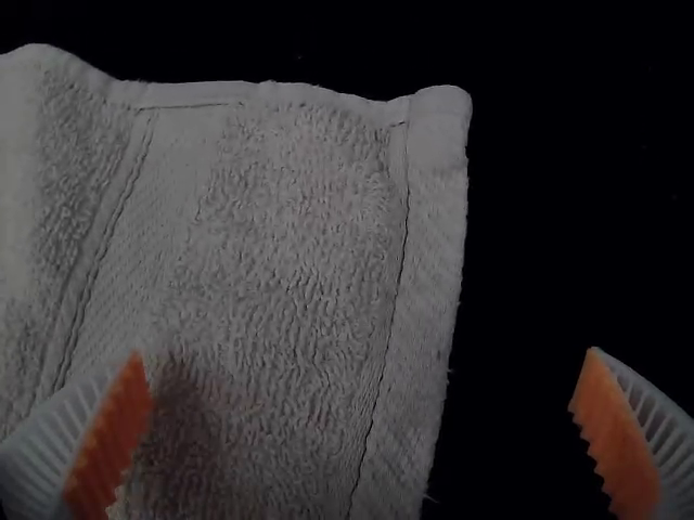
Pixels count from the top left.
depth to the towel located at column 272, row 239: 12.9 centimeters
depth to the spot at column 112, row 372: 10.9 centimeters
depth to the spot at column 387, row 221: 12.7 centimeters
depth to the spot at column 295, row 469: 11.0 centimeters
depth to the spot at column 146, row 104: 15.0 centimeters
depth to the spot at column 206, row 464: 11.2 centimeters
